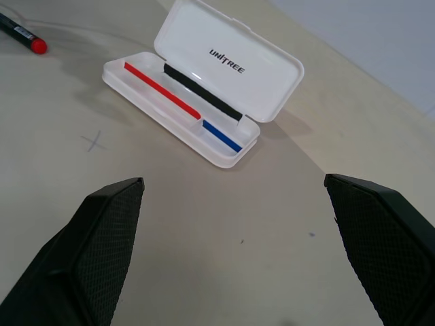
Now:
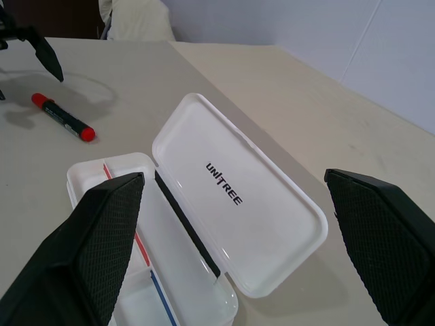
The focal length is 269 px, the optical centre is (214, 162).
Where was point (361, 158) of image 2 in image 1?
[303, 94]
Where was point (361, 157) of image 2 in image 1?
[303, 93]
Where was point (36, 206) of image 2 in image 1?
out of view
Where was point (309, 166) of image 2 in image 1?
hidden
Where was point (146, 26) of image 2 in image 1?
out of view
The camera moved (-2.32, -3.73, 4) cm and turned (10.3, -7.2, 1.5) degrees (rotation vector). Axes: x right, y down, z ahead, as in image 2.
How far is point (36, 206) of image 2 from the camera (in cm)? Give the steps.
Same point in image 1: out of view, so can't triangulate
Depth ≈ 25.8 cm
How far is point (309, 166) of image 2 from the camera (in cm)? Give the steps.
Same point in image 1: hidden, so can't triangulate
Depth ≈ 40.4 cm
